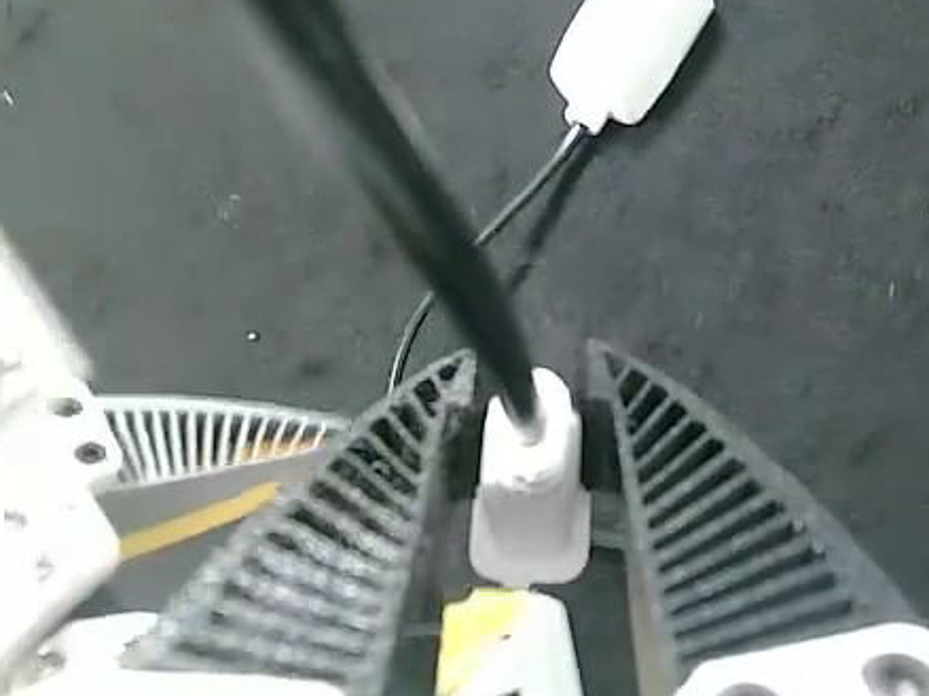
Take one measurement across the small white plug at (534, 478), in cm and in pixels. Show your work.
True size: about 1.3 cm
Endpoints: (479, 478), (580, 478)
Size in the image = 580 - 479 = 101 px
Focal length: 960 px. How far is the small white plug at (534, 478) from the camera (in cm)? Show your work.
Depth = focal length * true size / size in the image = 960 * 1.3 / 101 = 12.4 cm
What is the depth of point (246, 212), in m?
0.35
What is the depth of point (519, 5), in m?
0.34
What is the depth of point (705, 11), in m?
0.29
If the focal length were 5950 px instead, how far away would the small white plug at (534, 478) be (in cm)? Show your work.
Depth = focal length * true size / size in the image = 5950 * 1.3 / 101 = 76.6 cm
